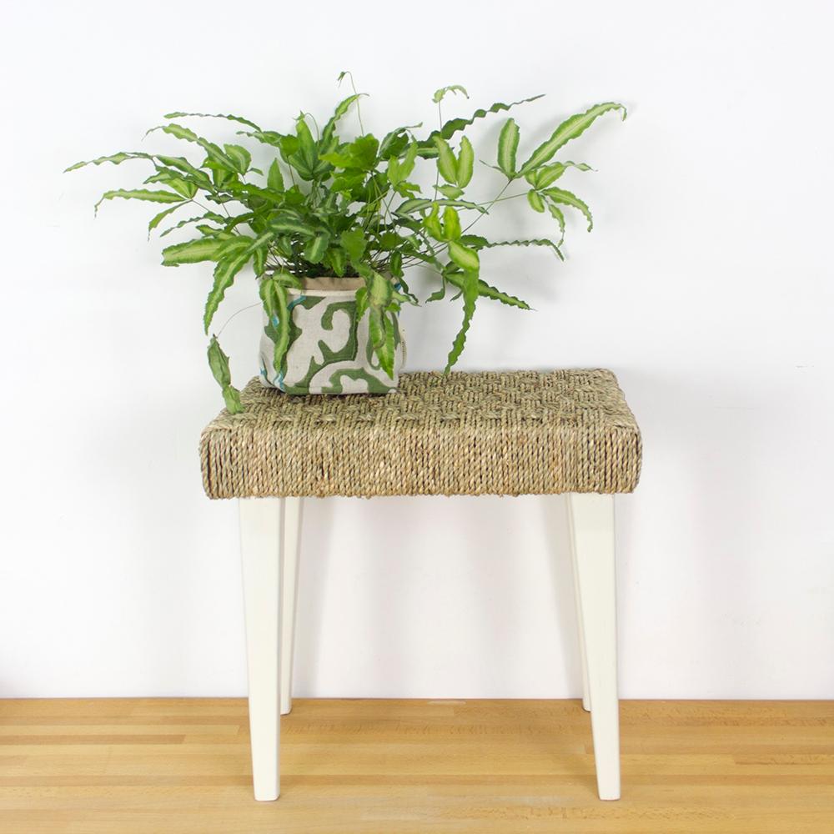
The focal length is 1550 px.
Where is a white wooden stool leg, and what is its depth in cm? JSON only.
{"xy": [263, 633], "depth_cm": 164.4}
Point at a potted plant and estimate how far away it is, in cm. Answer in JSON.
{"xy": [346, 232], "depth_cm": 163.6}
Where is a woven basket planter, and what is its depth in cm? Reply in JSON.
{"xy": [329, 344], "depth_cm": 166.1}
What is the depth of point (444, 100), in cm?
175.1
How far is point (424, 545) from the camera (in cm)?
187.9
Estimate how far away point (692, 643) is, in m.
1.89
